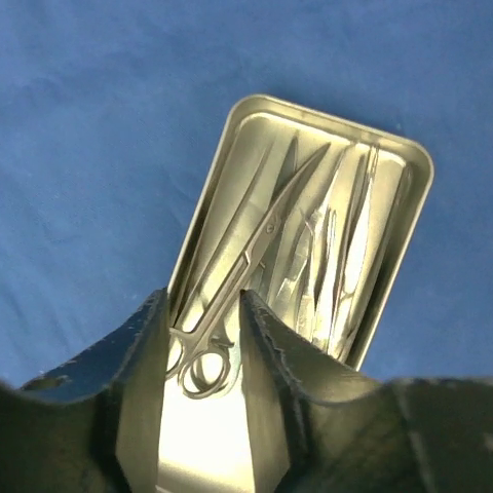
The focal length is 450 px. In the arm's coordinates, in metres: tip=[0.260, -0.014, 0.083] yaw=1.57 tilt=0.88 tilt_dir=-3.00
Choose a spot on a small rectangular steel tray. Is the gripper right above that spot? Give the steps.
Small rectangular steel tray: pixel (327, 267)
Where the gripper would land: (228, 280)
Error right in the picture ≈ 0.046 m
Error up in the picture ≈ 0.007 m
Picture right, in the arm's axes = (cos(yaw), sin(yaw)) = (cos(1.57), sin(1.57)) = (0.001, 1.000)
Picture up, in the arm's axes = (-sin(yaw), cos(yaw)) = (-1.000, 0.001)
Move = error right * picture right + error up * picture up = 0.046 * (0.001, 1.000) + 0.007 * (-1.000, 0.001) = (-0.007, 0.046) m
Goal = tip + move = (0.260, -0.014) + (-0.007, 0.046) = (0.253, 0.032) m
Distance to move = sqrt((-0.007)^2 + 0.046^2) = 0.047 m
Lined up (within 0.02 m)? 0.047 >= 0.02, so no
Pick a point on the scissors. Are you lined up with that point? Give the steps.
Scissors: pixel (202, 343)
Where the gripper would land: (228, 280)
Error right in the picture ≈ -0.012 m
Error up in the picture ≈ -0.030 m
Picture right, in the arm's axes = (cos(yaw), sin(yaw)) = (cos(1.57), sin(1.57)) = (0.001, 1.000)
Picture up, in the arm's axes = (-sin(yaw), cos(yaw)) = (-1.000, 0.001)
Move = error right * picture right + error up * picture up = -0.012 * (0.001, 1.000) + (-0.030) * (-1.000, 0.001) = (0.030, -0.012) m
Goal = tip + move = (0.260, -0.014) + (0.030, -0.012) = (0.290, -0.026) m
Distance to move = sqrt(0.030^2 + (-0.012)^2) = 0.032 m
Lined up (within 0.02 m)? 0.032 >= 0.02, so no
